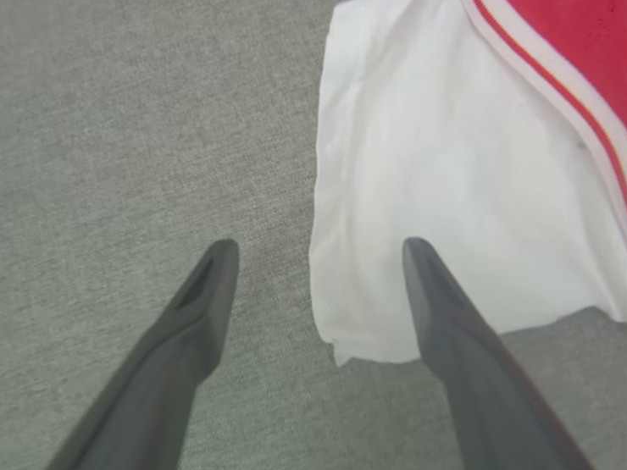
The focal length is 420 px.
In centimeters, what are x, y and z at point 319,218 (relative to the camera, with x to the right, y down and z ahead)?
(0.2, -0.6, 14.4)

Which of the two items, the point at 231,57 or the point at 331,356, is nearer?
the point at 331,356

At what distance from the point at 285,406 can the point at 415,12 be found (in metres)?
0.148

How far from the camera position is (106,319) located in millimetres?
147

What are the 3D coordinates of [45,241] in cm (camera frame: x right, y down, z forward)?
(-9.8, 0.2, 15.6)

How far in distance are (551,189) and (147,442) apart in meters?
0.136

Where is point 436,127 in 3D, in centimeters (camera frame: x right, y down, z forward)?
(4.4, -3.9, 14.5)

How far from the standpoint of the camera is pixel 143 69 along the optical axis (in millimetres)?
168

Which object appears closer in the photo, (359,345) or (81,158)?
(359,345)

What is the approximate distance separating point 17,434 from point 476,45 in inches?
8.35

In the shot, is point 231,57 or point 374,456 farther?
point 231,57

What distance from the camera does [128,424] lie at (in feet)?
0.209

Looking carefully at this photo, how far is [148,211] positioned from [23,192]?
0.172 feet

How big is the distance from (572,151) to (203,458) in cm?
16.1

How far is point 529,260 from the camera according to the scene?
0.134m

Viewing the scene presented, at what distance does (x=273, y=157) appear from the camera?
153mm

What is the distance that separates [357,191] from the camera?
0.144 m

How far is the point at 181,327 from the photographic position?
0.080 meters

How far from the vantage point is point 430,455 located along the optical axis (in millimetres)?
131

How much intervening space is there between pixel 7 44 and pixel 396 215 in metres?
0.185

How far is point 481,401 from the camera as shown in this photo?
0.219ft
